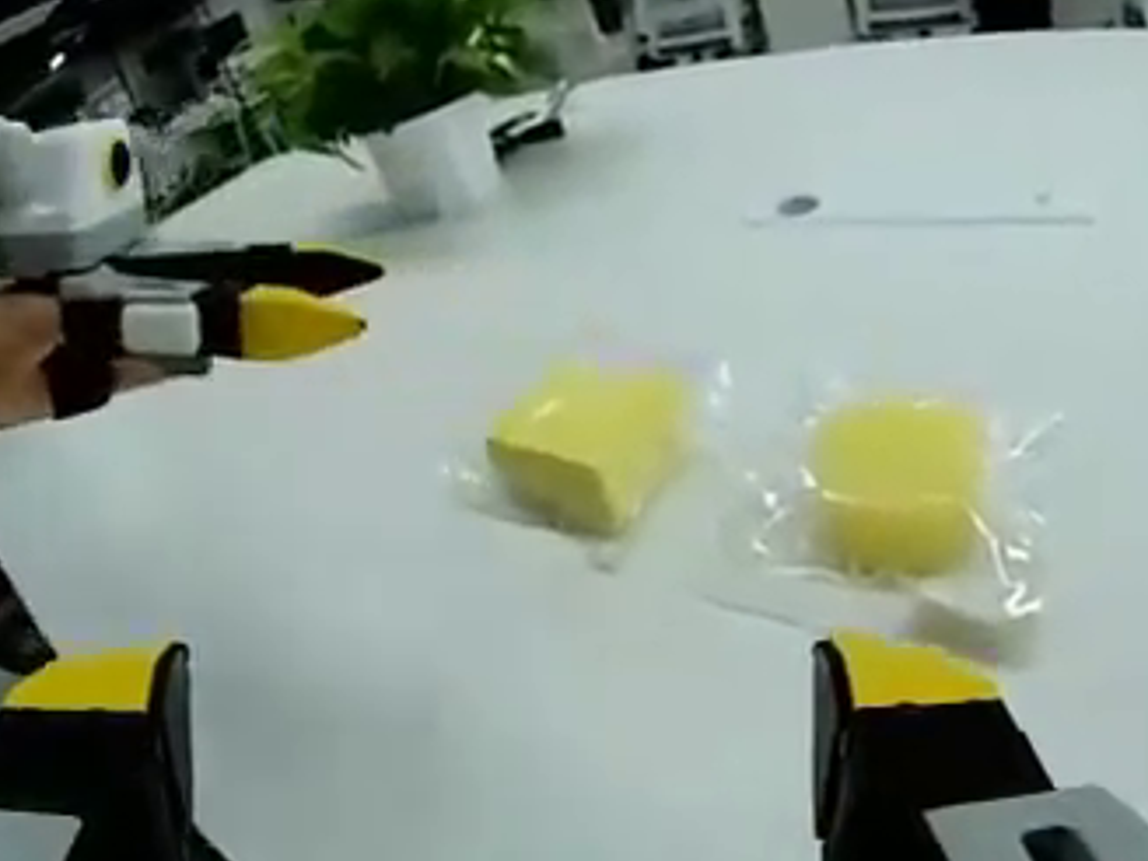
### How much is the width of the yellow silicone block near (589, 442)? A rough figure will do. Reply in plain English.
Roughly 10 cm.

### Which is at less depth: the yellow silicone block near (589, 442) or the green plant near (411, 40)? Reply in plain English.
The yellow silicone block is closer to the camera.

### Give the 3D distance separating the yellow silicone block near (589, 442) and the green plant near (411, 40). A rough figure will do. Reply in plain English.
Around 57 cm, point to point.

